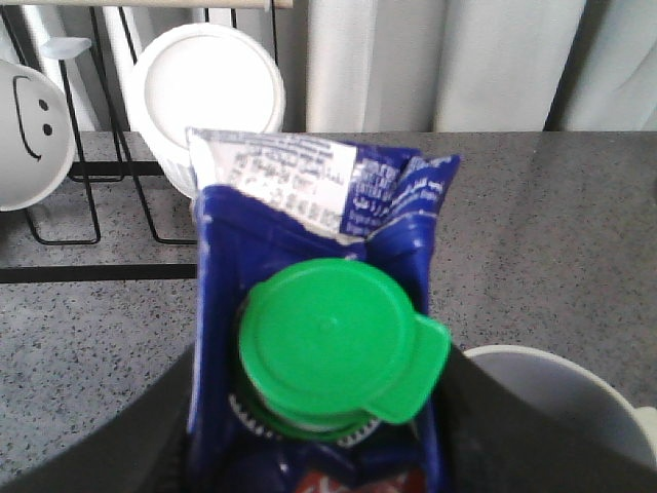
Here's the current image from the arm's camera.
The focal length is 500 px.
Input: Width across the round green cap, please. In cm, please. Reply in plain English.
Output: Best guess: 3.3 cm.
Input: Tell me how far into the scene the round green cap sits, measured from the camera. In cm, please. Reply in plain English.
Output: It's roughly 7.8 cm from the lens.
